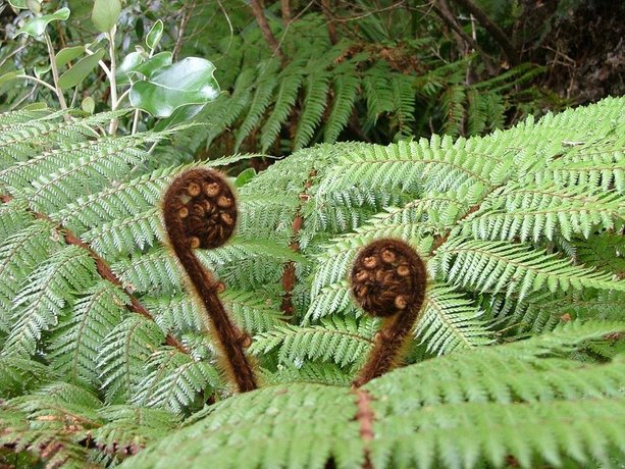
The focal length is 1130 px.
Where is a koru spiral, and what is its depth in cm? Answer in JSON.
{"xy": [208, 229], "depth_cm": 134.4}
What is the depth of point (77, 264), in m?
1.681
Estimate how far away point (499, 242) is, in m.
1.609
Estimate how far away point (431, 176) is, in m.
1.777
